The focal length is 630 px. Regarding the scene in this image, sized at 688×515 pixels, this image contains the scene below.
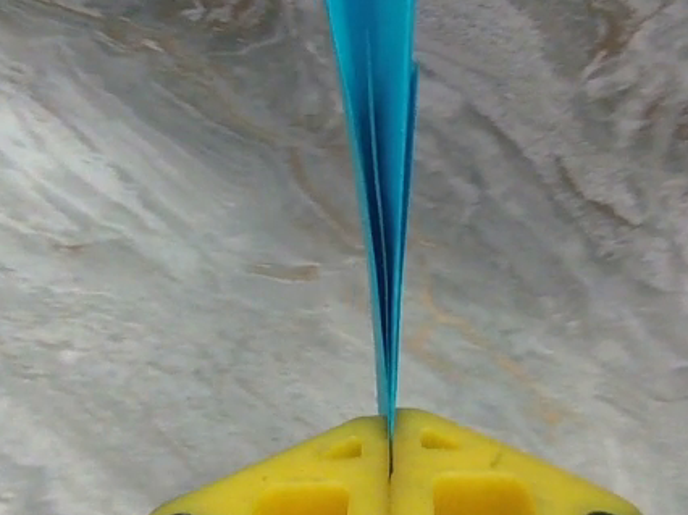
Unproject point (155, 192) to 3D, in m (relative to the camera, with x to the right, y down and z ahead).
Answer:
(-0.071, -0.025, 0.242)

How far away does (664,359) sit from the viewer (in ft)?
0.71

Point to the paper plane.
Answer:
(378, 62)

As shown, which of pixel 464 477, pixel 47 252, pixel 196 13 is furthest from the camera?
pixel 196 13

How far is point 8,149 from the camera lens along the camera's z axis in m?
0.25

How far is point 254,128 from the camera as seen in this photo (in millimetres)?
249

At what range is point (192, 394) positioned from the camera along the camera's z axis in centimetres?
21.9

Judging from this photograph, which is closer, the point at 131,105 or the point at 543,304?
the point at 543,304

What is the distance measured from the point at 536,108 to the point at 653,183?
0.05m

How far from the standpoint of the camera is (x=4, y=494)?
8.31 inches

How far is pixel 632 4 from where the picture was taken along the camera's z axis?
263 mm

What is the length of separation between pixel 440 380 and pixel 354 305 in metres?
0.04

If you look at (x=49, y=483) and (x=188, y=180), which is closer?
(x=49, y=483)

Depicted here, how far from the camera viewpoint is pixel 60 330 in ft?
0.74

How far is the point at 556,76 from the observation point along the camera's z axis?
25.3 cm

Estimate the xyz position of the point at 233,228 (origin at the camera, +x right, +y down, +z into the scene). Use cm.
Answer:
(-4.1, -1.1, 23.6)

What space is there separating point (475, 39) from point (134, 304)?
0.563 ft
